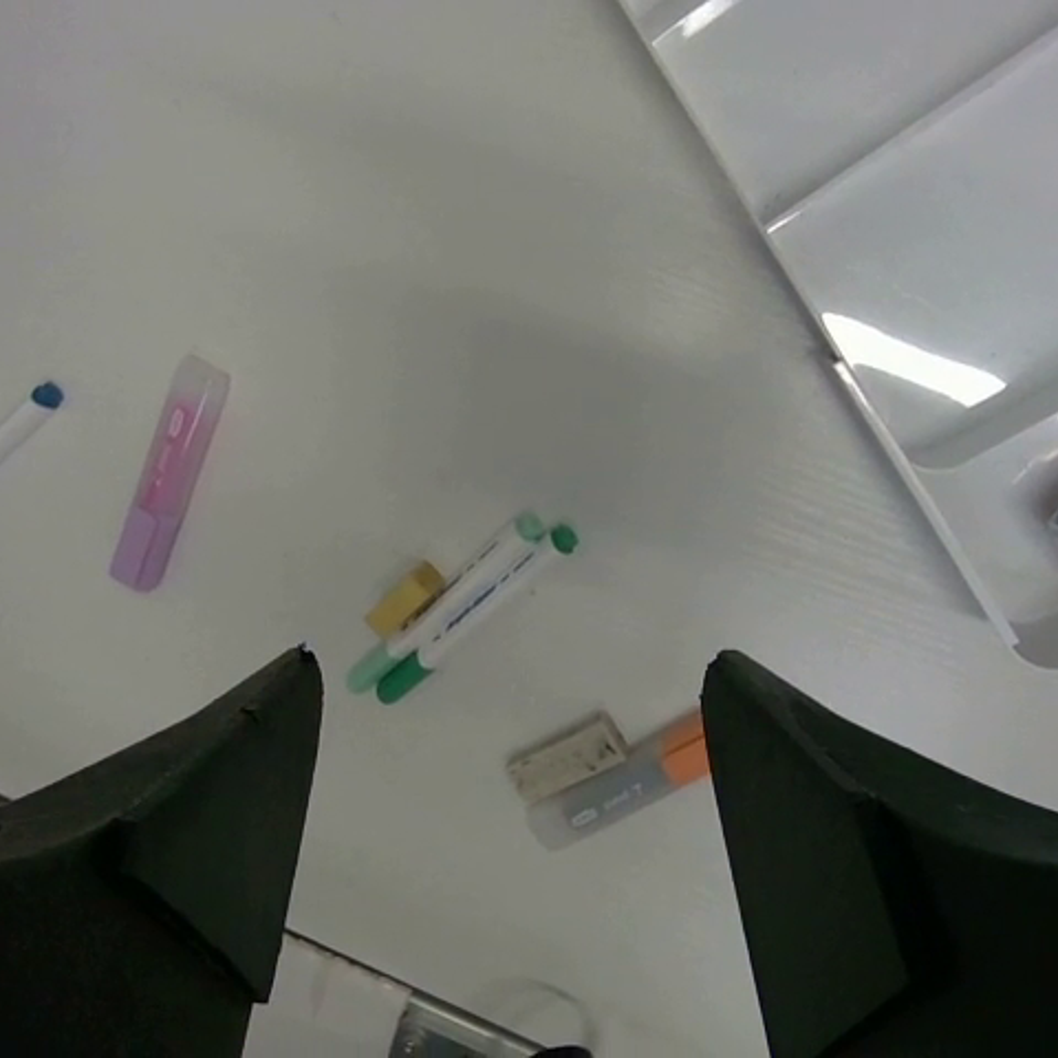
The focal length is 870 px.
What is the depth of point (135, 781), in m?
0.089
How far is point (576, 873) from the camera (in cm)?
41.3
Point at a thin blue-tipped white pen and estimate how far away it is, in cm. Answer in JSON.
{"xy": [42, 402], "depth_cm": 40.6}
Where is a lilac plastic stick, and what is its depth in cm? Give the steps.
Pixel: (195, 402)
Endpoints: (143, 465), (195, 483)
Apparent size = √((195 - 143)² + (483 - 465)²) = 55 px
Actual size ≈ 2.5 cm
Distance = focal length · actual size / apparent size = 870 · 2.5 / 55 = 39.5 cm
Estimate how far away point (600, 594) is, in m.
0.371
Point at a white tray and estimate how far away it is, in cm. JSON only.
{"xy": [999, 241], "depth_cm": 29.6}
